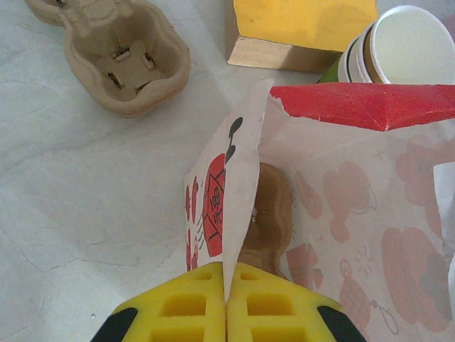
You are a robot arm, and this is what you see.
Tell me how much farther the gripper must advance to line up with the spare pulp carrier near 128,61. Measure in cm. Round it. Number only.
26
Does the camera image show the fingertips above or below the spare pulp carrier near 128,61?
below
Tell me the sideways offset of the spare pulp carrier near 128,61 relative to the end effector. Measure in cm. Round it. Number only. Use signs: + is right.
-11
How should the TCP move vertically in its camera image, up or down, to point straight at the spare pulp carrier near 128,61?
up
